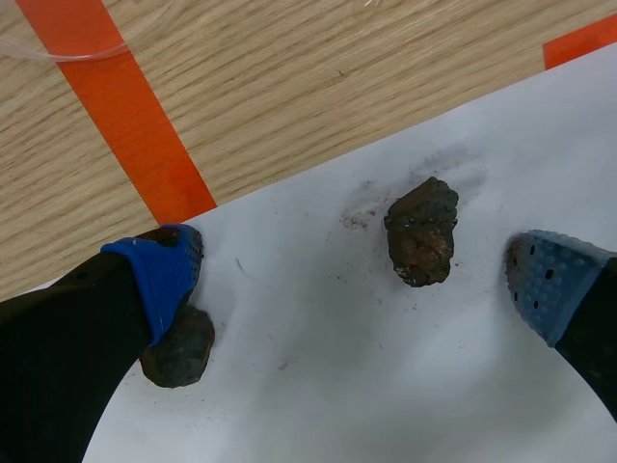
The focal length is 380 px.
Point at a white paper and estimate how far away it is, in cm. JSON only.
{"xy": [341, 364], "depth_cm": 13.9}
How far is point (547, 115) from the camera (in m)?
0.10
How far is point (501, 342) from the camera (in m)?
0.13
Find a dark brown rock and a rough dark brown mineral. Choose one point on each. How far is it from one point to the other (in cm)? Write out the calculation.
Dark brown rock: pixel (172, 364), depth ≈ 11.9 cm
Rough dark brown mineral: pixel (420, 221), depth ≈ 10.1 cm
Difference across the image ≈ 8.5 cm
Depth difference = 11.9 - 10.1 = 1.8 cm
Straight-line distance = sqrt(difference across the image^2 + depth difference^2) = sqrt(8.5^2 + 1.8^2) = 8.7 cm
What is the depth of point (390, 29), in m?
0.10
